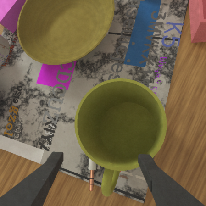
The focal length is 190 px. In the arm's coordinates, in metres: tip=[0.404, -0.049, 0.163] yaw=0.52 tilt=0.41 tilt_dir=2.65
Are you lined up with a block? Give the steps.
Block: at (9, 7)
Where the gripper would land: (121, 150)
Gap right in the image ≈ -0.209 m
Gap up in the image ≈ 0.263 m
Image right, in the arm's axes = (cos(yaw), sin(yaw)) = (cos(0.52), sin(0.52)) = (0.868, 0.497)
Image up, in the arm's axes = (-sin(yaw), cos(yaw)) = (-0.497, 0.868)
Move = gap right × image right + gap up × image up = -0.209 × (0.868, 0.497) + 0.263 × (-0.497, 0.868) = (-0.312, 0.124) m
Target = tip + move = (0.404, -0.049) + (-0.312, 0.124) = (0.092, 0.075) m
Length of the move = √((-0.312)² + 0.124²) = 0.336 m
Lined up (within 0.02 m)? 0.336 ≥ 0.02, so no
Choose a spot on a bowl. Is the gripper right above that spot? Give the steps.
Bowl: at (64, 23)
Where the gripper would land: (121, 150)
Gap right in the image ≈ -0.108 m
Gap up in the image ≈ 0.235 m
Image right, in the arm's axes = (cos(yaw), sin(yaw)) = (cos(0.52), sin(0.52)) = (0.868, 0.497)
Image up, in the arm's axes = (-sin(yaw), cos(yaw)) = (-0.497, 0.868)
Move = gap right × image right + gap up × image up = -0.108 × (0.868, 0.497) + 0.235 × (-0.497, 0.868) = (-0.211, 0.150) m
Target = tip + move = (0.404, -0.049) + (-0.211, 0.150) = (0.193, 0.101) m
Length of the move = √((-0.211)² + 0.150²) = 0.259 m
Lined up (within 0.02 m)? 0.259 ≥ 0.02, so no
